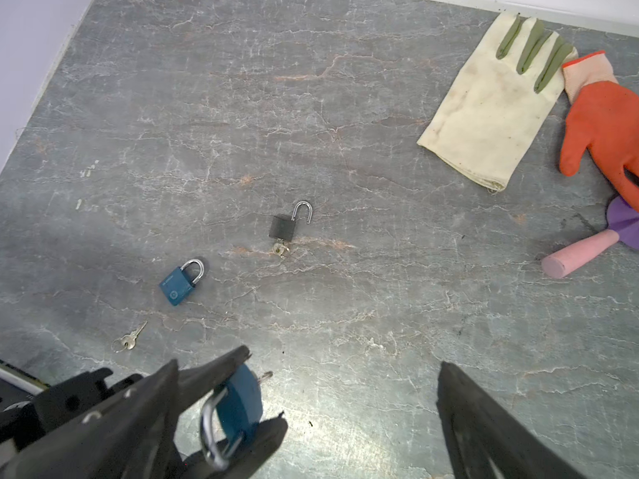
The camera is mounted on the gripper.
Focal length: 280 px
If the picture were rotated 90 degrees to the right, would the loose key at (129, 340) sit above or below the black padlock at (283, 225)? above
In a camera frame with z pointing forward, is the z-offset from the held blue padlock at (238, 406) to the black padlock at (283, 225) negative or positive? positive
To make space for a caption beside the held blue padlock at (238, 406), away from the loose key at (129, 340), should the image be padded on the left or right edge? right
